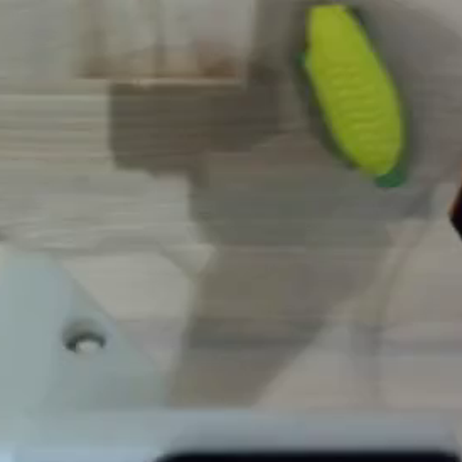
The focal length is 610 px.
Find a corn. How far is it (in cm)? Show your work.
Location: (356, 86)
Edges: (319, 4), (390, 186)
Span in the image = sqrt((390 - 319)**2 + (186 - 4)**2) = 195 px
Real span ~ 10.0 cm
Depth = focal length * real span / span in the image = 610 * 10.0 / 195 = 31.3 cm
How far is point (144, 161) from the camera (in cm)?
33.1
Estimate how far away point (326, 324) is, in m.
0.35
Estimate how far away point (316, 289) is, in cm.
34.2
